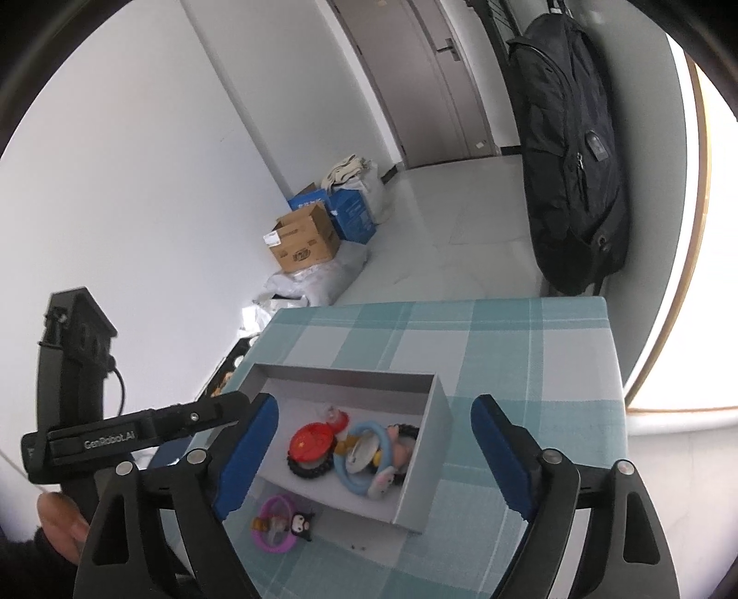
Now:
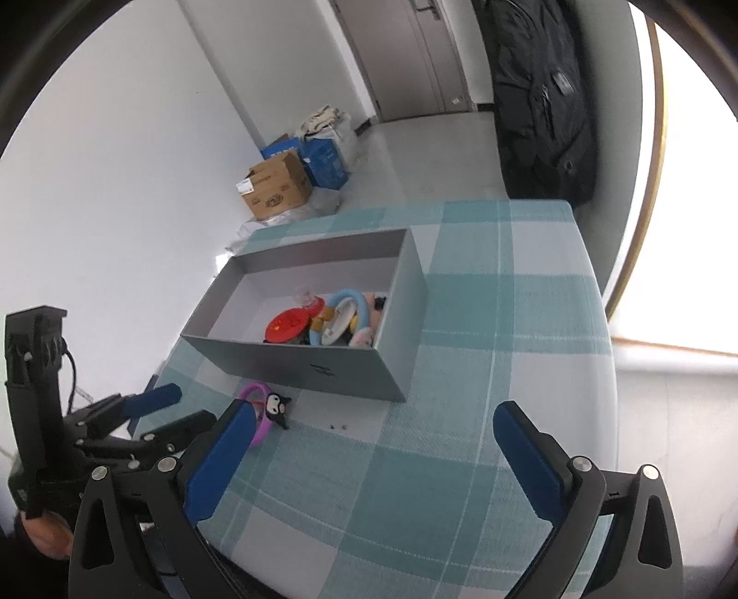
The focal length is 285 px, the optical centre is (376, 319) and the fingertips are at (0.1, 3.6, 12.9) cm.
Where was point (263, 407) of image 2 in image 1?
[288, 524]
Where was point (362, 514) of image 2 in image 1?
out of view
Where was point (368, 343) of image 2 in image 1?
[390, 483]
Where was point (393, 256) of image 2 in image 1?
[419, 393]
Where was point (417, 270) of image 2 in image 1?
[442, 411]
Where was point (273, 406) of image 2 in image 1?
[298, 525]
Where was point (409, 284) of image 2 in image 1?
[433, 435]
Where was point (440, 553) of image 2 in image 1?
out of view
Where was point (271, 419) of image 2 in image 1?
[296, 535]
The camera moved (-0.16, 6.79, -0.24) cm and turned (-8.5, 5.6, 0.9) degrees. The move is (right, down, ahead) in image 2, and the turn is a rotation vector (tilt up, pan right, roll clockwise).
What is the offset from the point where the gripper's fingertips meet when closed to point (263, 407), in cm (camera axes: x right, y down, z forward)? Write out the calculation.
Same point in image 1: (288, 524)
Lens distortion: too large to triangulate
Depth by eye ≈ 18.6 cm
Right of the camera ≈ -8.1 cm
Down from the camera ≈ 6.3 cm
Offset = (right, down, depth) − fingertips = (-8.1, 6.3, 18.6) − (0.1, 3.6, 12.9) = (-8.2, 2.7, 5.7) cm
Between the fingers? no
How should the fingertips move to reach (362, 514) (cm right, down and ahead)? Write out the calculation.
Same point in image 1: out of view, so can't triangulate
Depth by eye ≈ 13.6 cm
Right of the camera ≈ -0.8 cm
Down from the camera ≈ 11.2 cm
Offset = (right, down, depth) − fingertips = (-0.8, 11.2, 13.6) − (0.1, 3.6, 12.9) = (-0.9, 7.6, 0.7) cm
Between the fingers? no
